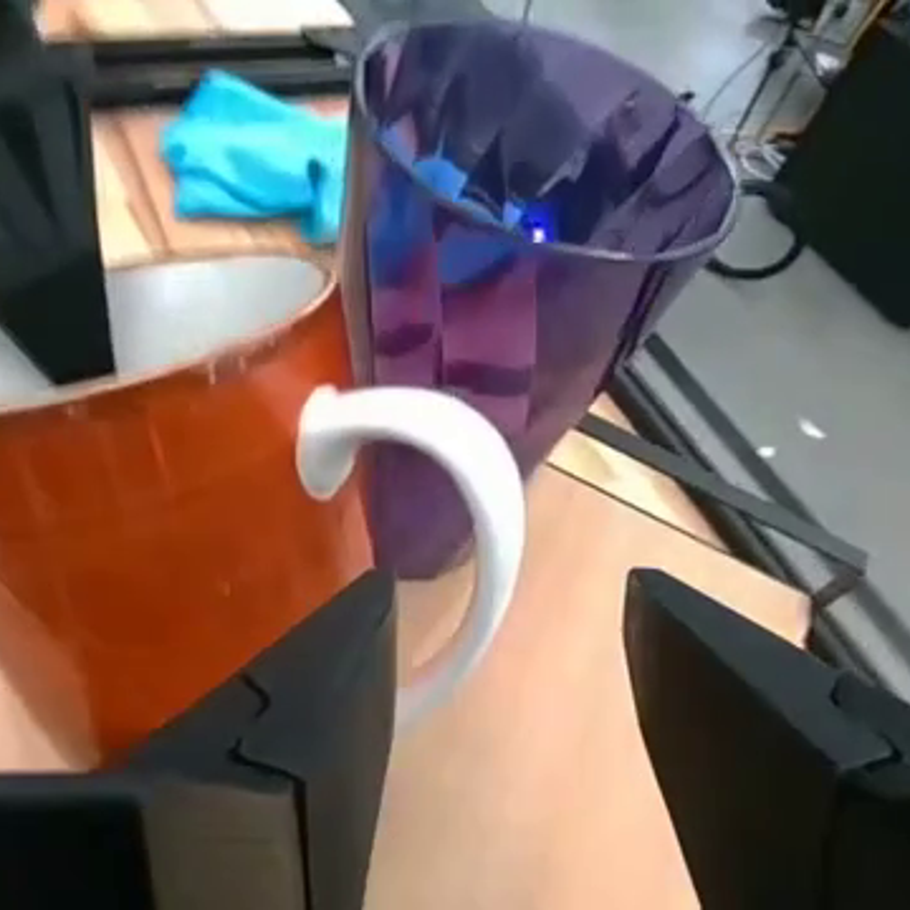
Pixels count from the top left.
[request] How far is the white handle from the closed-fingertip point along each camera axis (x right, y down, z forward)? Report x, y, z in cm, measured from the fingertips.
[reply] (-1.5, -2.6, 4.0)
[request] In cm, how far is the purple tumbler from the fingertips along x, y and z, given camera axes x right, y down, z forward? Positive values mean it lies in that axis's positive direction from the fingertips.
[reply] (1.5, -9.7, 11.7)
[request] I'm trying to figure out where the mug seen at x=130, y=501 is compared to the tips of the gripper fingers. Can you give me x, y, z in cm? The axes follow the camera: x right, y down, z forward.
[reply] (-6.5, -1.1, 3.1)
